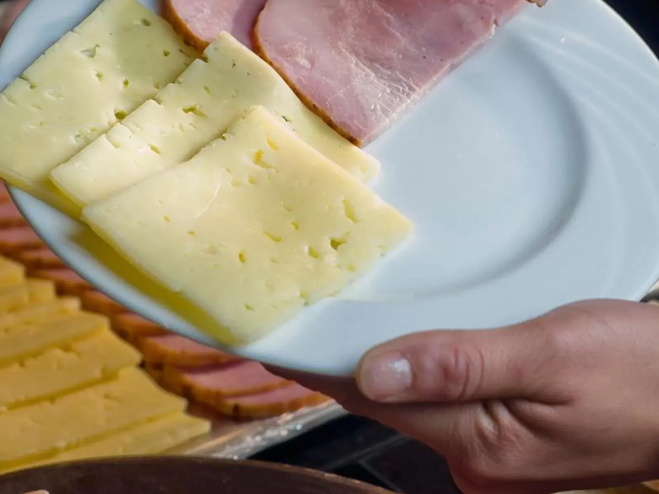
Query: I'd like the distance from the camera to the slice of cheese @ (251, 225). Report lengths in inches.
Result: approximately 24.4 in
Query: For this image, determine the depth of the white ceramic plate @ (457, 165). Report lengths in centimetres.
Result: approximately 66.0 cm
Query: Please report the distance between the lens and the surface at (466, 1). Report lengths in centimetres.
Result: approximately 69.1 cm
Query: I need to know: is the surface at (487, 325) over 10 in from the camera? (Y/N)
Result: Y
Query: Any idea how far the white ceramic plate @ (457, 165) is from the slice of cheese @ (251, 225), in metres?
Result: approximately 0.081 m
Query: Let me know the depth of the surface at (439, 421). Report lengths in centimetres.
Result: approximately 62.5 cm
